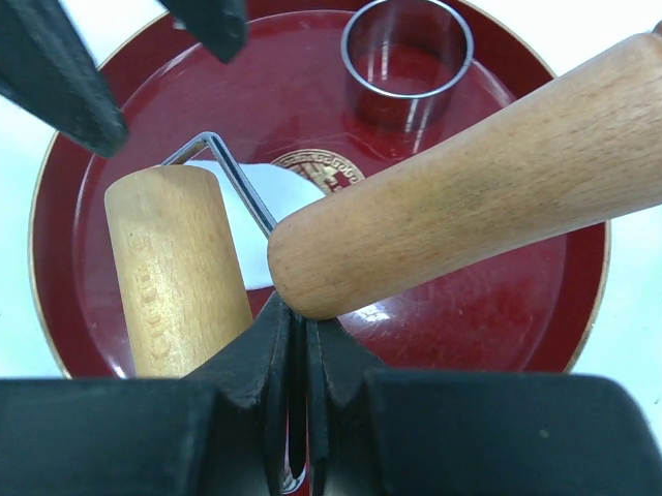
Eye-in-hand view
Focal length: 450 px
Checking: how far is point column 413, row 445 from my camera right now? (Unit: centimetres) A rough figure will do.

3 centimetres

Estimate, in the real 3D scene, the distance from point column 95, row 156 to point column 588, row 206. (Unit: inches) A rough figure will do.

11 inches

